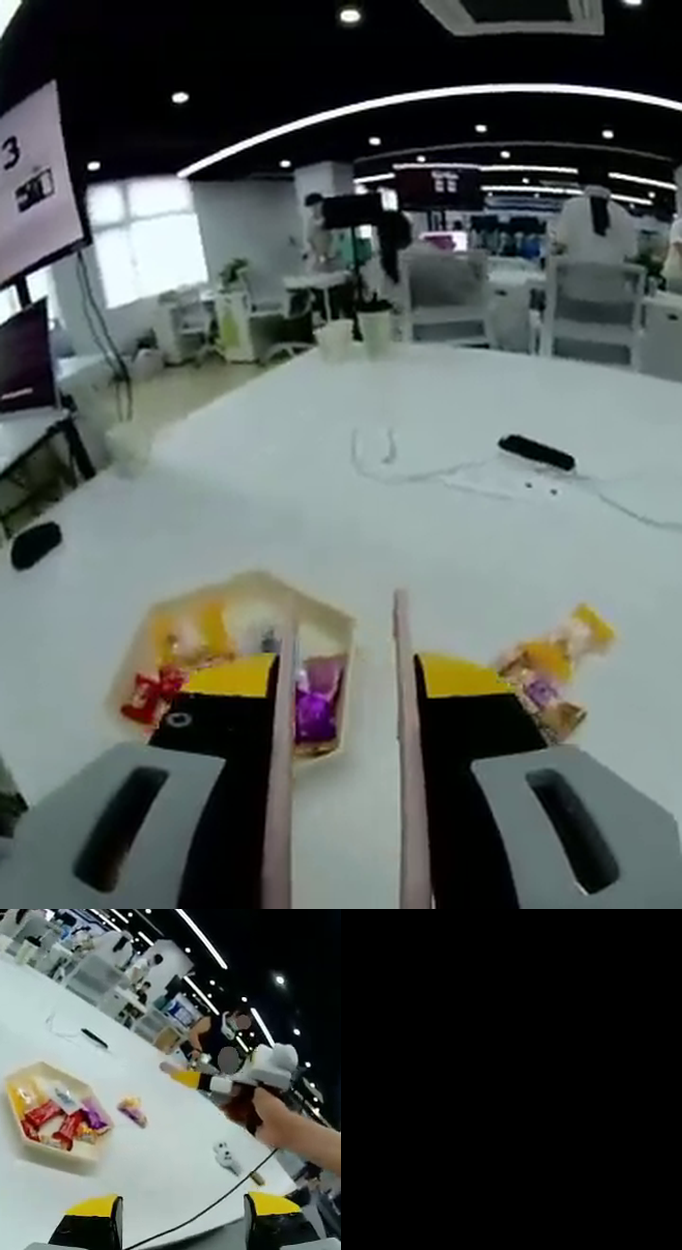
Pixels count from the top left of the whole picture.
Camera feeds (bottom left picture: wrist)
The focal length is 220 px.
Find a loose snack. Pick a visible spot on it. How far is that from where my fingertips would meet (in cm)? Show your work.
Where the fingertips would meet: pixel (174, 1178), depth ≈ 12.4 cm
Loose snack: pixel (131, 1111), depth ≈ 53.2 cm
Forward = object depth − fingertip depth = 53.2 − 12.4 = 40.8 cm
Right of the fingertips ≈ -11.5 cm
Down from the fingertips ≈ -0.6 cm
Total distance = √(forward² + right² + down²) = √(40.8² + (-11.5)² + (-0.6)²) = 42.4 cm
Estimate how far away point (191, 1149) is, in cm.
66.0
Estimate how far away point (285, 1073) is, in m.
0.310
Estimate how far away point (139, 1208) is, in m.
0.324
